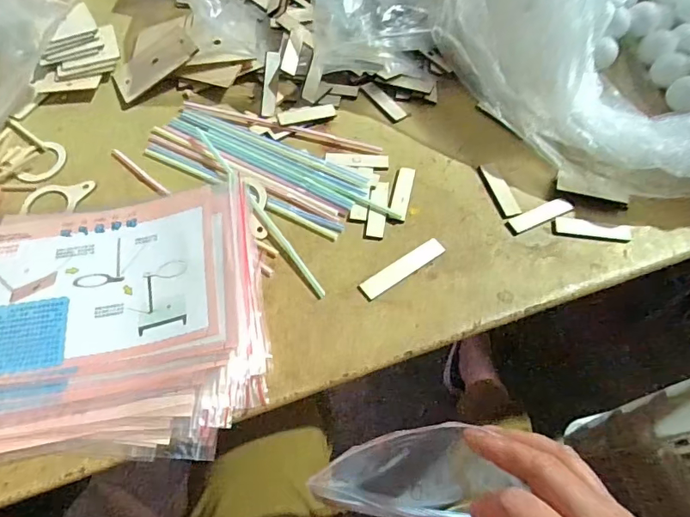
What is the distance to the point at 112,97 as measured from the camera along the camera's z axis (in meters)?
0.484

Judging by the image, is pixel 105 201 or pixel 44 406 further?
pixel 105 201

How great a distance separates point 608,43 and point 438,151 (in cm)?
20.5

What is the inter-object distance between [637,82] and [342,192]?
326 millimetres

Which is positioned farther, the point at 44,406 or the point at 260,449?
the point at 260,449

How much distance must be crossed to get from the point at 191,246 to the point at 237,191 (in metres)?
0.063

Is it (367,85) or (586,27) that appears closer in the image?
(586,27)

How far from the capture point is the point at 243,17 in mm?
494

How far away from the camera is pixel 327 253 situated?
1.337 feet

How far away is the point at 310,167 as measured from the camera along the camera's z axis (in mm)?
442

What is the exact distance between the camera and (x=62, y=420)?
1.057 ft

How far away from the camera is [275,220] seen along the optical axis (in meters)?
0.418

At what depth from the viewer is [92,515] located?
87.7 cm

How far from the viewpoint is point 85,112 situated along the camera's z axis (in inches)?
18.68

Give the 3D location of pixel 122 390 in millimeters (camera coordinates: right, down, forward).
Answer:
(-160, 95, 333)

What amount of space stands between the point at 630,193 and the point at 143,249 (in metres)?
0.417

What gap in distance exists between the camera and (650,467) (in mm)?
563

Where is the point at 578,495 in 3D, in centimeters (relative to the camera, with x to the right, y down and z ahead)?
(12.1, 12.3, 25.7)

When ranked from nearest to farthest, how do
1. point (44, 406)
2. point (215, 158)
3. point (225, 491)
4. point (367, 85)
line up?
point (44, 406) < point (225, 491) < point (215, 158) < point (367, 85)

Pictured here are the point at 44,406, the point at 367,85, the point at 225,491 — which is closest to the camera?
the point at 44,406

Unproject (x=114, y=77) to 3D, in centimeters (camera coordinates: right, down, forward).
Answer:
(-24.4, -19.1, 49.0)

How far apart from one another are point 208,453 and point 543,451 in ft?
0.692

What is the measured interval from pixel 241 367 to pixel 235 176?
170 millimetres
